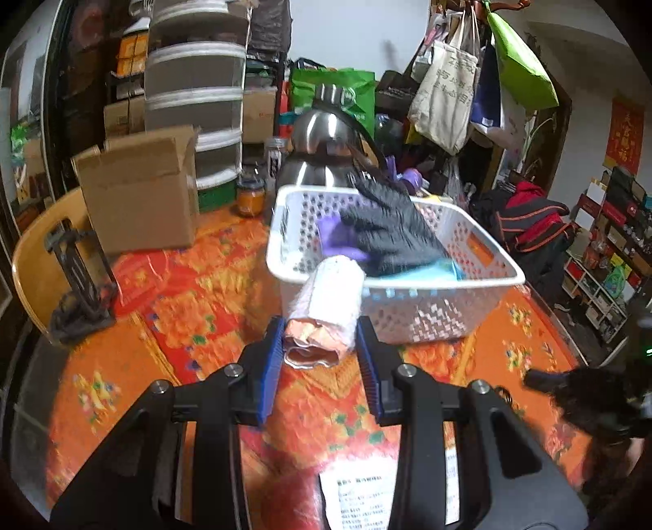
Compare the spot at pixel [530, 228] with the spot at pixel [255, 378]: which one is closer to the camera?
The spot at pixel [255, 378]
Give an estimate of the distance between the spot at pixel [528, 212] and the spot at pixel [530, 228].
63 millimetres
Depth of the spot at pixel [266, 67] from the viewer?
704 millimetres
Estimate depth: the spot at pixel [528, 212].
641 millimetres
In this image, which is closer: the spot at pixel [436, 138] or the spot at pixel [260, 142]?
The spot at pixel [436, 138]
distance from camera to the spot at pixel [433, 126]?
725 millimetres
Let me check the distance from the spot at pixel [266, 67] to the spot at pixel [433, 126].
638 millimetres
